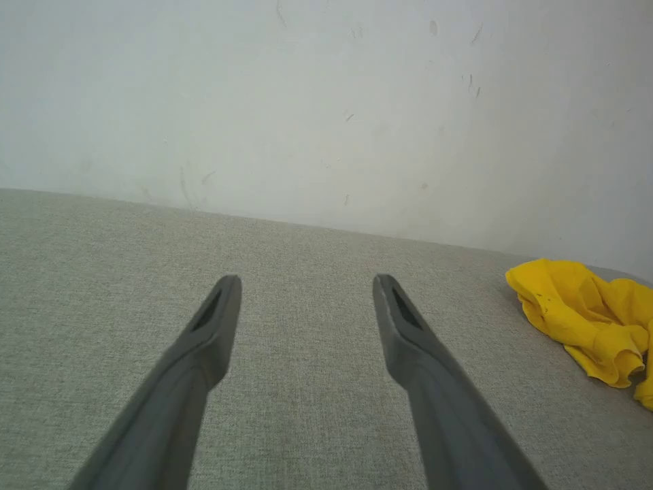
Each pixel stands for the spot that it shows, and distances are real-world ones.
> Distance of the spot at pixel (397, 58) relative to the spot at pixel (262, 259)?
34.0 centimeters
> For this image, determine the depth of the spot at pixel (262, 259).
32.2 centimeters
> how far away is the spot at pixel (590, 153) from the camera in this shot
55.9 centimeters
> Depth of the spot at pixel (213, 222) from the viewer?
37.5 centimeters
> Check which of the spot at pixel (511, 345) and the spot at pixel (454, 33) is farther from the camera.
The spot at pixel (454, 33)
